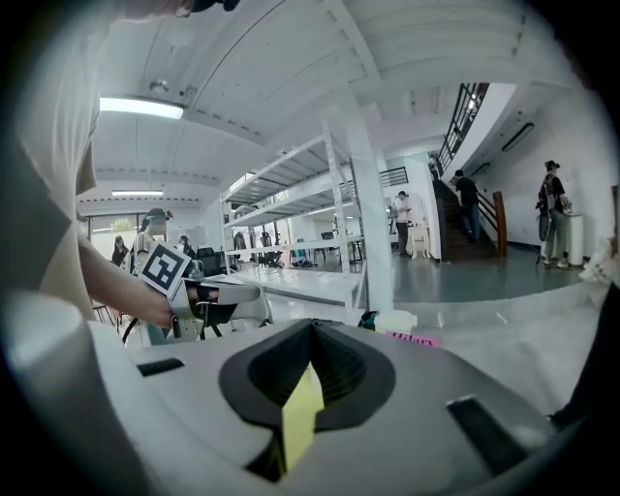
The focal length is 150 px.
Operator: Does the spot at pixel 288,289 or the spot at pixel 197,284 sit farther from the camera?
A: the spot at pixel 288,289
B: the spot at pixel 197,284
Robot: A
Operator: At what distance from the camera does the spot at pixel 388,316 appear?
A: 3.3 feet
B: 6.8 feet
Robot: A
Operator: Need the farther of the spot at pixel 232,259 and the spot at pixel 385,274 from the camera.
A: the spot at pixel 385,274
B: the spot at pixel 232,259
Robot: B
